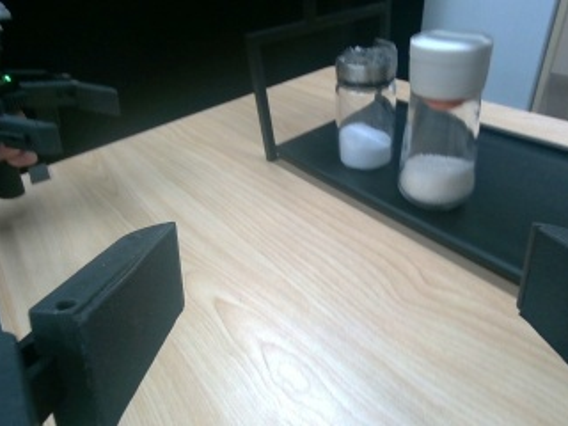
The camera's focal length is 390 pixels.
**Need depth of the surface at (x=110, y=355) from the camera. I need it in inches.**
Approximately 2.7 in

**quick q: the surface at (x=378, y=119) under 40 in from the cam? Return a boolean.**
True

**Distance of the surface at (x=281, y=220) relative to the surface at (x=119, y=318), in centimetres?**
Approximately 33.1 cm

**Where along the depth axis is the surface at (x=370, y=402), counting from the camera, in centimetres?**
Approximately 23.3 cm

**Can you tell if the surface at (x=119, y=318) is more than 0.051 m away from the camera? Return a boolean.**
True

